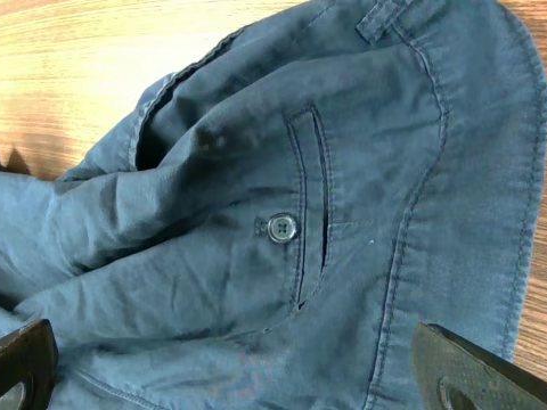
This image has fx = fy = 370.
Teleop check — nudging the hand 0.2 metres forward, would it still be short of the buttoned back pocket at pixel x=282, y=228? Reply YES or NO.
NO
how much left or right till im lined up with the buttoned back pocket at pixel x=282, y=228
right: 2.1 centimetres
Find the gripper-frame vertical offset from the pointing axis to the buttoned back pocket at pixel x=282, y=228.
down: 2.4 centimetres
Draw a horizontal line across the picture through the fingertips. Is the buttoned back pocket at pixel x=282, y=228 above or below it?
above
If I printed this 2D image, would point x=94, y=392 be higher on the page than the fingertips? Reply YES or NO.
NO
